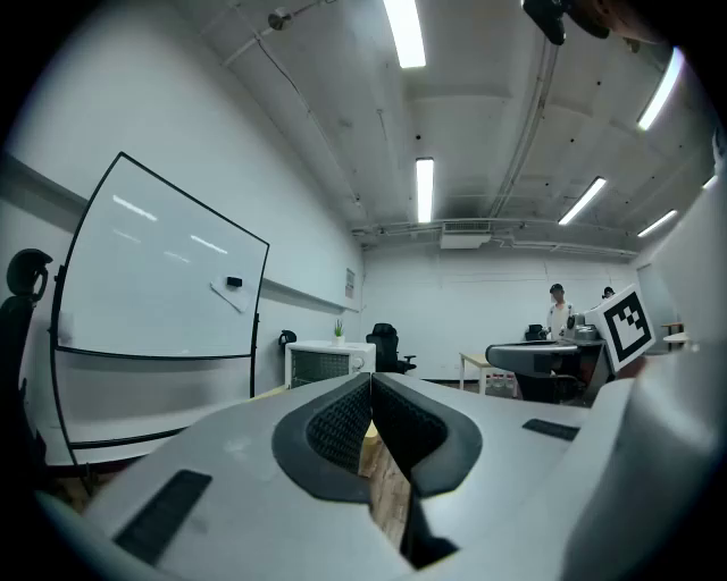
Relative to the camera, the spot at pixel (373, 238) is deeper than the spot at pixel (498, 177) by 1.67m.
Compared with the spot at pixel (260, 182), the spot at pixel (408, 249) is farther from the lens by 2.54m.
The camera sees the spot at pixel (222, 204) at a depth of 0.95m.
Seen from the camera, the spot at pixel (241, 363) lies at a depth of 1.21m.
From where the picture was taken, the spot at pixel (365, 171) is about 2.20m away.
